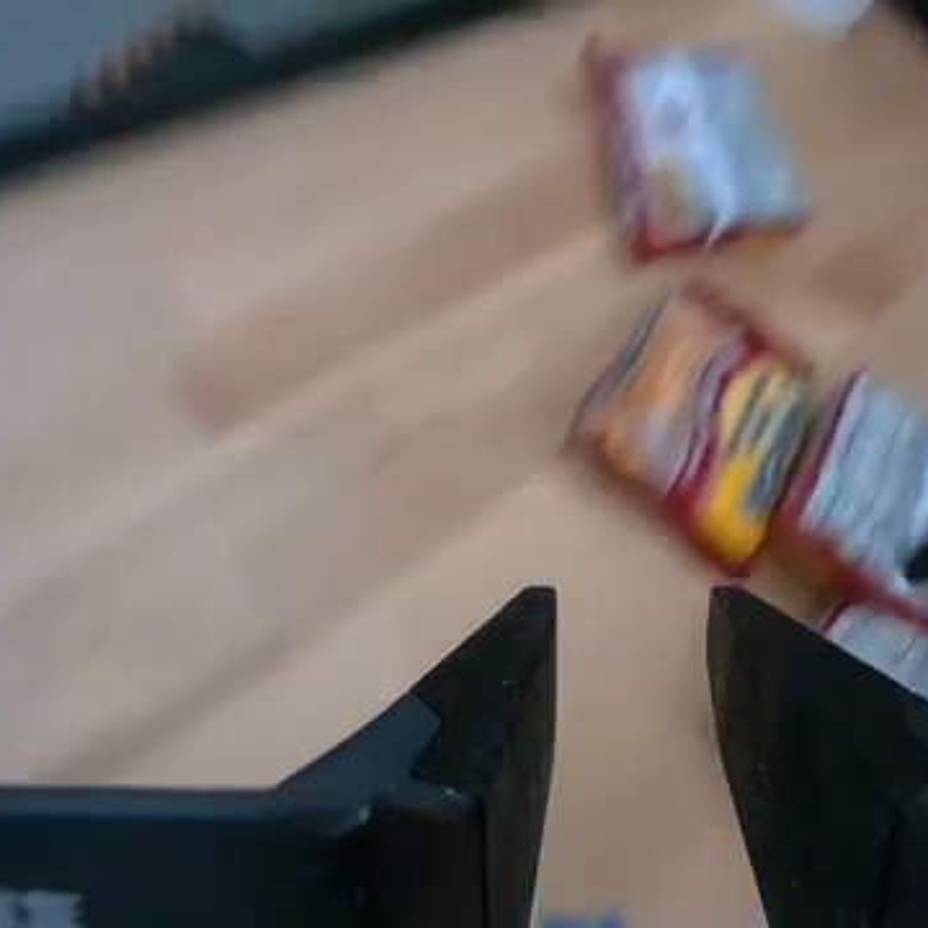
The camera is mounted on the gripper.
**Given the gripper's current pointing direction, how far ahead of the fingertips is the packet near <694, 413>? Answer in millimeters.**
Roughly 291 mm ahead of the tips.

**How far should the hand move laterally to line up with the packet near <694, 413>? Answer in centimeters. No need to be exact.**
Probably 6 cm to the right.

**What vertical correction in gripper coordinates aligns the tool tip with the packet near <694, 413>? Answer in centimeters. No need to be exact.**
Shift 6 cm down.

